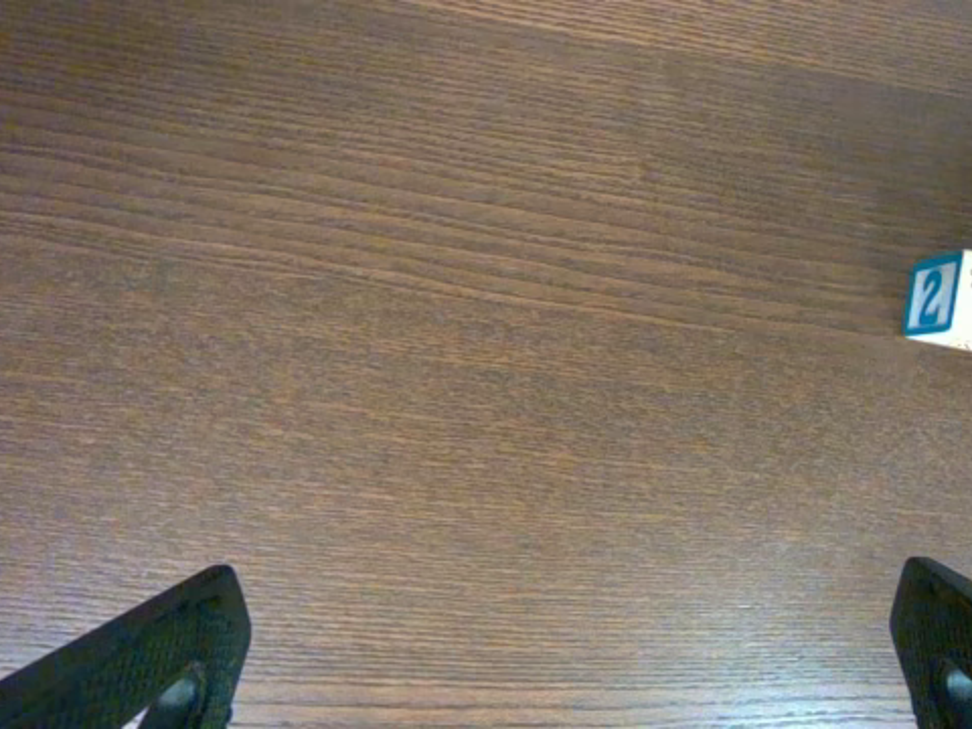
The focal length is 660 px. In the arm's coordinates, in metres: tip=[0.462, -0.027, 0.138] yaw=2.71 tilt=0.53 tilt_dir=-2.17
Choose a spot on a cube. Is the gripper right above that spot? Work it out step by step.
Cube: at (970, 300)
Going straight down, the gripper lands at: (534, 483)
Error right in the image ≈ 0.150 m
Error up in the image ≈ 0.066 m
Image right, in the arm's axes = (cos(yaw), sin(yaw)) = (cos(2.71), sin(2.71)) = (-0.908, 0.418)
Image up, in the arm's axes = (-sin(yaw), cos(yaw)) = (-0.418, -0.908)
Move = error right · image right + error up · image up = 0.150 · (-0.908, 0.418) + 0.066 · (-0.418, -0.908) = (-0.164, 0.003) m
Target = tip + move = (0.462, -0.027) + (-0.164, 0.003) = (0.298, -0.024) m
Length of the move = √((-0.164)² + 0.003²) = 0.164 m
Lined up (within 0.02 m)? 0.164 ≥ 0.02, so no
